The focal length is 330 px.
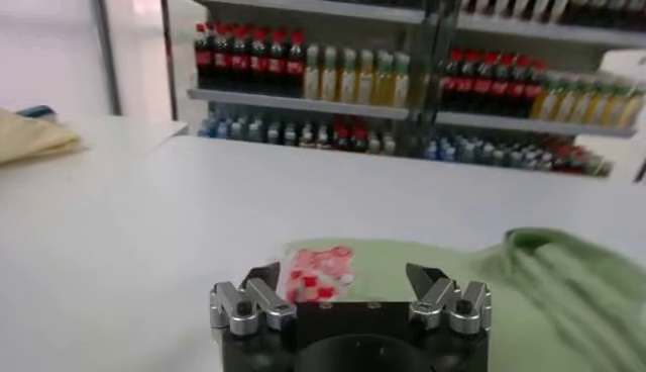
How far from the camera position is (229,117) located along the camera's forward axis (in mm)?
1560

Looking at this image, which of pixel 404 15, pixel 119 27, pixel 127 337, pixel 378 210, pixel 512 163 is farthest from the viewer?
pixel 119 27

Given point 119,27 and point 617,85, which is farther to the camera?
point 119,27

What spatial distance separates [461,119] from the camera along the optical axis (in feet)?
4.487

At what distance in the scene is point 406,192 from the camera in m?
0.486

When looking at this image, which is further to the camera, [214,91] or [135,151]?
[214,91]

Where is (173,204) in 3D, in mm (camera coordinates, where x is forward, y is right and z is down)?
(394, -183, 18)

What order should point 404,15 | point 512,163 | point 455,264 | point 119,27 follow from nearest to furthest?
point 455,264 < point 404,15 < point 512,163 < point 119,27

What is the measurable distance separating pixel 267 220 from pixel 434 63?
105.9cm

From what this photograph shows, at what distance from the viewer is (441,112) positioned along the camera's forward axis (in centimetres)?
135.6

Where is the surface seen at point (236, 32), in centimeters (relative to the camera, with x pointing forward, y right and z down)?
(128.8, -35.0, -61.0)

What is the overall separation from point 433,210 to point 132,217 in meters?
0.367

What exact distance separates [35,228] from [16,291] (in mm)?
92

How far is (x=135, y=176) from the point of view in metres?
0.447

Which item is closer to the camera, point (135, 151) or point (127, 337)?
point (127, 337)

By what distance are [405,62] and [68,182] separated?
1.219 m

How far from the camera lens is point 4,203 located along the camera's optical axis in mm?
360

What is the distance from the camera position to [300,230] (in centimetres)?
37.4

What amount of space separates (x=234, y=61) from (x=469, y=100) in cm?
97.6

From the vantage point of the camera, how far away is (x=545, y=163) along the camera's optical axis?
1.459 metres

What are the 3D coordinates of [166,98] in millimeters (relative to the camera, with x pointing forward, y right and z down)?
(2025, -984, -557)

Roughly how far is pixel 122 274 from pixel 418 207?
1.141 feet

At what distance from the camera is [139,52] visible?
1914mm
